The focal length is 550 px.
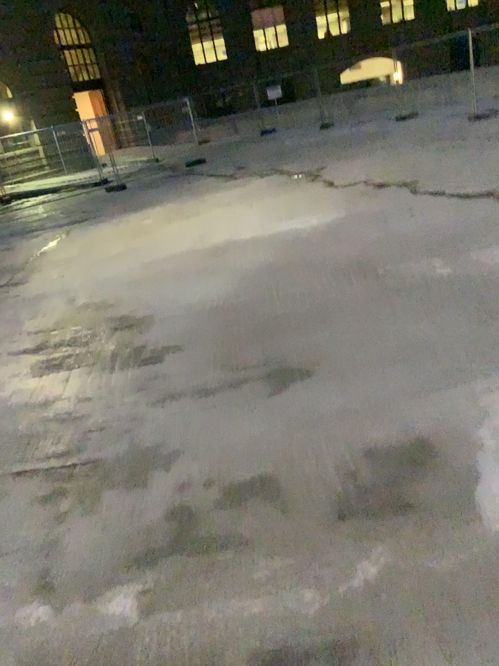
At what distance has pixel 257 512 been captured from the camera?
7.59ft

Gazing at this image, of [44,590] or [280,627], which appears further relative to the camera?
[44,590]

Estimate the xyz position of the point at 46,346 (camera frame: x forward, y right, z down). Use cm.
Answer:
(480, -175, 18)

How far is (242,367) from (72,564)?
5.59 feet

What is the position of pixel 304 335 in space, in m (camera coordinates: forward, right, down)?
(3.90, 0.39, 0.07)

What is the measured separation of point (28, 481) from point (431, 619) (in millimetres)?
2087

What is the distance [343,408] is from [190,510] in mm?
981

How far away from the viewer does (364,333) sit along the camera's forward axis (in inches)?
147

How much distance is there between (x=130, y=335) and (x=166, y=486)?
2.23 m

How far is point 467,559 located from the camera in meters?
1.89

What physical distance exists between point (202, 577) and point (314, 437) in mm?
927

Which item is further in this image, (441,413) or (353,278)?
(353,278)

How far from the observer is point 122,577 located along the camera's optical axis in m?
2.13

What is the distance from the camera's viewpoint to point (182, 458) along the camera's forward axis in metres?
2.79

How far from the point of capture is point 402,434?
261 centimetres

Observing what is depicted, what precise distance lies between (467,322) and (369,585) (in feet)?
7.09

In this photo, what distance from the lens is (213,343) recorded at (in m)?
4.11

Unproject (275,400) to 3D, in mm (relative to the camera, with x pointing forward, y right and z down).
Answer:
(3148, 155, 426)

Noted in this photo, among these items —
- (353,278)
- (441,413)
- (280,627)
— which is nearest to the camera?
(280,627)

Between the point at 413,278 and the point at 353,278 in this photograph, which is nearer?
the point at 413,278

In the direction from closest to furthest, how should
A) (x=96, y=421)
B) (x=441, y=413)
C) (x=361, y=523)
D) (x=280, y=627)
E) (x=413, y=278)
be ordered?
(x=280, y=627) → (x=361, y=523) → (x=441, y=413) → (x=96, y=421) → (x=413, y=278)

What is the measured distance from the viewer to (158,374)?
3.81 metres

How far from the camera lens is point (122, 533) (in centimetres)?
236
